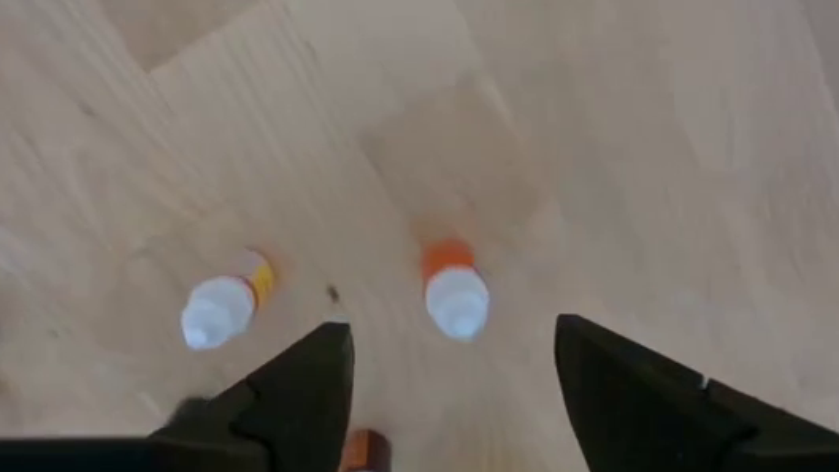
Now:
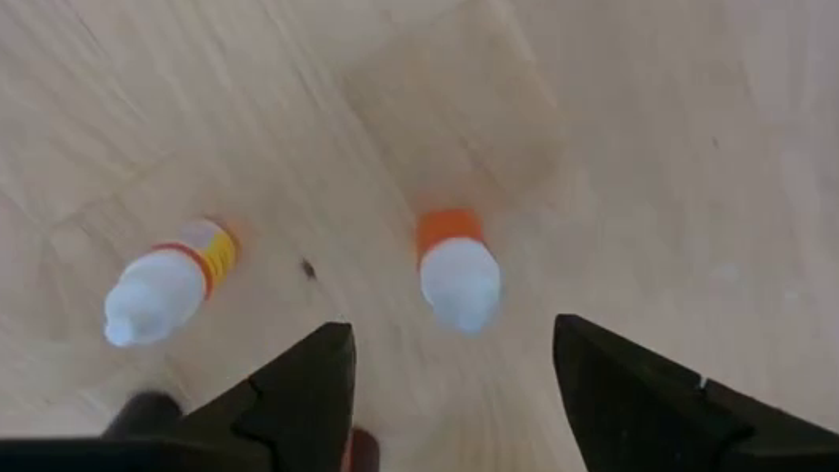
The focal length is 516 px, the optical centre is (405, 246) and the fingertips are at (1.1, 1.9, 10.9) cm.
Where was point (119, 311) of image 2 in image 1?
[194, 325]
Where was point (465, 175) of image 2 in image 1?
[461, 217]
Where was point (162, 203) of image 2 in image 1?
[216, 238]
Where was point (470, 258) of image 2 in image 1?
[466, 283]
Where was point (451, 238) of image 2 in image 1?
[450, 266]
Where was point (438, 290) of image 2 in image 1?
[440, 310]
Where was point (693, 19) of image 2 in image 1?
[644, 98]
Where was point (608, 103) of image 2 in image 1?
[577, 162]
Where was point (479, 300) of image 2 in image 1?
[475, 318]
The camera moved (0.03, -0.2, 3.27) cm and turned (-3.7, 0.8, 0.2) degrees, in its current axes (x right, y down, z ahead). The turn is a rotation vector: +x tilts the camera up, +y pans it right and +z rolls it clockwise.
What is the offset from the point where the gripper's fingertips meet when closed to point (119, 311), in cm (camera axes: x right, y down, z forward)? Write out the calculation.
In image 1: (194, 325)
Lens distortion: small
Corrected for the turn = (194, 325) rotated by (3.7, -0.8, -0.2) degrees = (187, 292)
Shift in x = 187 - 119 = 68 px
Pixels from centre = 187 - 405 = -218 px
Depth = (focal length × move right - pixels from centre × move ahead) / shift = (516 × 0.03 - (-218) × 3.27) / 68 = (15.48 - (-712.86)) / 68 = 728.34 / 68 = 10.7 cm
Right of the camera = (x - centre x) × depth / focal length = (119 - 405) × 10.7 / 516 = -5.9 cm
Down from the camera = (y - centre y) × depth / focal length = (311 - 246) × 10.7 / 516 = 1.3 cm
From the fingertips = (right, down, depth) - fingertips = (-5.9, 1.3, 10.7) - (1.1, 1.9, 10.9) = (-7.0, -0.6, -0.2) cm
Would closing now pinch that exact spot? no
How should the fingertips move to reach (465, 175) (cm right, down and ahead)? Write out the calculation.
In image 1: (461, 217)
Lens distortion: small
Corrected for the turn = (461, 217) rotated by (3.7, -0.8, -0.2) degrees = (454, 183)
Shift in x = 454 - 465 = -11 px
Pixels from centre = 454 - 405 = 49 px
Depth = (focal length × move right - pixels from centre × move ahead) / shift = (516 × 0.03 - 49 × 3.27) / (-11) = (15.48 - 160.23) / (-11) = -144.75 / (-11) = 13.2 cm
Right of the camera = (x - centre x) × depth / focal length = (465 - 405) × 13.2 / 516 = 1.5 cm
Down from the camera = (y - centre y) × depth / focal length = (175 - 246) × 13.2 / 516 = -1.8 cm
From the fingertips = (right, down, depth) - fingertips = (1.5, -1.8, 13.2) - (1.1, 1.9, 10.9) = (0.4, -3.7, 2.3) cm
Would closing now pinch that exact spot? no
